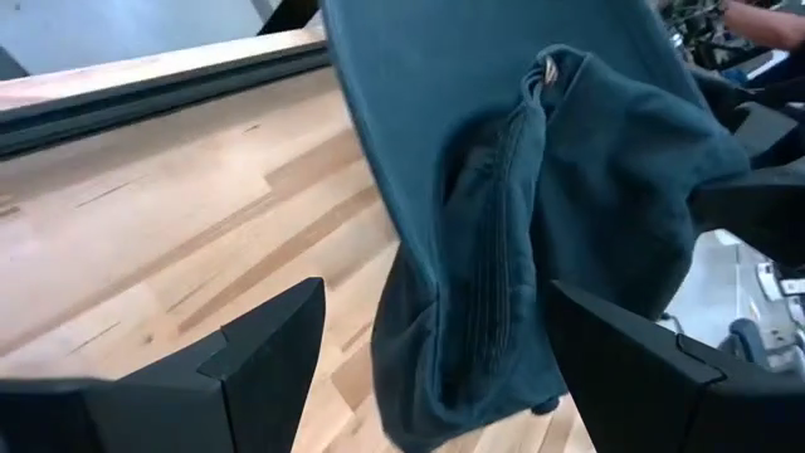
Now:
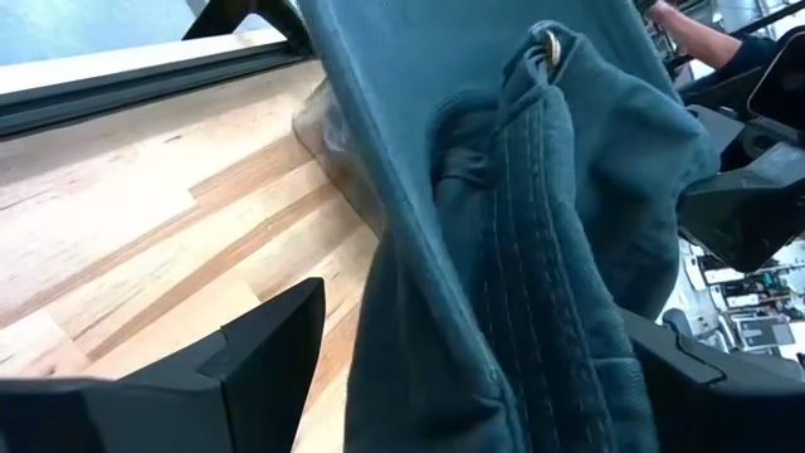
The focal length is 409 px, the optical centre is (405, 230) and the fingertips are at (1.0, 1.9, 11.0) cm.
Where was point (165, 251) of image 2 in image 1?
[244, 234]
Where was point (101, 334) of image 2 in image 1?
[190, 308]
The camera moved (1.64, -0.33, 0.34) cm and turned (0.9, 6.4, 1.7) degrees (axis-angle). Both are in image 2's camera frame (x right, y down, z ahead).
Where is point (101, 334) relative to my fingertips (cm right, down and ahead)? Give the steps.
In image 1: (190, 308)
Lens distortion: small, but the point shifts too little to triangulate reliably
Estimated depth ~ 25.2 cm
Right of the camera ~ -19.0 cm
Down from the camera ~ 6.5 cm
From the fingertips = (right, down, depth) - fingertips = (-19.0, 6.5, 25.2) - (1.0, 1.9, 11.0) = (-20.0, 4.6, 14.2) cm
Between the fingers? no
